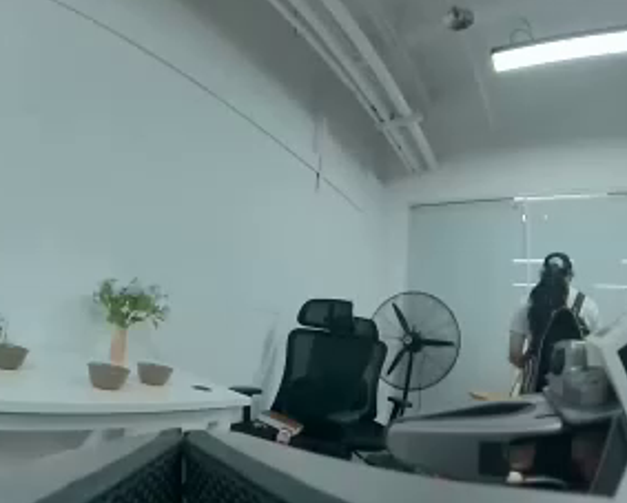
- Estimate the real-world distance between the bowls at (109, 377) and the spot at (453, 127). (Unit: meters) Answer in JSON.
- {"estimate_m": 4.05}
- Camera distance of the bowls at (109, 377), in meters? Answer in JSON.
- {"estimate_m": 0.65}
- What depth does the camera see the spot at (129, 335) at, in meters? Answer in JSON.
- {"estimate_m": 1.20}
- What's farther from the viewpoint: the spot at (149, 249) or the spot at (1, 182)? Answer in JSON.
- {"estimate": "spot at (149, 249)"}
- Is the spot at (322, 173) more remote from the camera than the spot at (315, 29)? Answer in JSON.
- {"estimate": true}
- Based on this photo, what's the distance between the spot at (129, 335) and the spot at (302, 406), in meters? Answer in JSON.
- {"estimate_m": 1.09}
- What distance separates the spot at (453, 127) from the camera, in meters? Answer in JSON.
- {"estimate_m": 3.75}
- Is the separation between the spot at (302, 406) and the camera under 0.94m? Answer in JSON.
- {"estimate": false}
